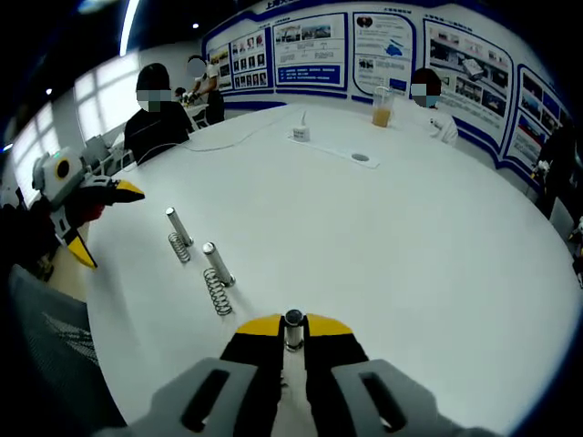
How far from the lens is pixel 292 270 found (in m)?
0.20

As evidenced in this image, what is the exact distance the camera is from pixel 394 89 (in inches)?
54.65

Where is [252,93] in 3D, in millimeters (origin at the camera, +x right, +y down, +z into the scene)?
(-731, -2286, 2708)

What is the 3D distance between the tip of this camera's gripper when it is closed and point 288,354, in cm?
5.0

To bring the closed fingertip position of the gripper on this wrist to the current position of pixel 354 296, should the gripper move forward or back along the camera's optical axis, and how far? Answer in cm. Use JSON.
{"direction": "forward", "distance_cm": 4.9}

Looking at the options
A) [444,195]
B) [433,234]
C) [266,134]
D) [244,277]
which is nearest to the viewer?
[244,277]

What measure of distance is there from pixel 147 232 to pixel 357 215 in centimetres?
33.1

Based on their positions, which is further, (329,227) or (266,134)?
(266,134)

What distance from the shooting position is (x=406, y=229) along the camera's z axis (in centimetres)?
23.7

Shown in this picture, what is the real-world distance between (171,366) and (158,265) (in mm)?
133

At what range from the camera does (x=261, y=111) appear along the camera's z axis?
87.0 cm

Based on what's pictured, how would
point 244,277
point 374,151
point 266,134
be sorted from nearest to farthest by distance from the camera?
point 244,277, point 374,151, point 266,134

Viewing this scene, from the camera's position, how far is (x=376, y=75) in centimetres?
140.3

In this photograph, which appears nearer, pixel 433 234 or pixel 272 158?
pixel 433 234

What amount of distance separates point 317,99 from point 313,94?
9.3 cm

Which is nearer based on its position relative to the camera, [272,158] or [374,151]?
[272,158]

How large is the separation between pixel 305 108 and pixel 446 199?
33.40 inches

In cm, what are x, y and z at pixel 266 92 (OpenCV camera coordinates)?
(-45.7, -212.9, 252.8)

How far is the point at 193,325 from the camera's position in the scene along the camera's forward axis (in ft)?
0.49

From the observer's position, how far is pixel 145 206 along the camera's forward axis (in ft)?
0.99

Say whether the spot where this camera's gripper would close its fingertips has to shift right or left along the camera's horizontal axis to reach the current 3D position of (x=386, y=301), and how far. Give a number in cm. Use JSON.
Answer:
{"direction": "right", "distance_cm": 8.8}

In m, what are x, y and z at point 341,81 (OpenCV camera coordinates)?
(0.535, -1.660, 1.718)

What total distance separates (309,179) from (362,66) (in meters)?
2.07

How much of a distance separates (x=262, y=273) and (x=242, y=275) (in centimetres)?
2.2

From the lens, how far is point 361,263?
0.663 ft

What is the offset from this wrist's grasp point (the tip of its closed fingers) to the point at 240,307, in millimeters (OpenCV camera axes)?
(-57, 18, 43)

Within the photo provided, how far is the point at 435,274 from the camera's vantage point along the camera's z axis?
0.595 ft
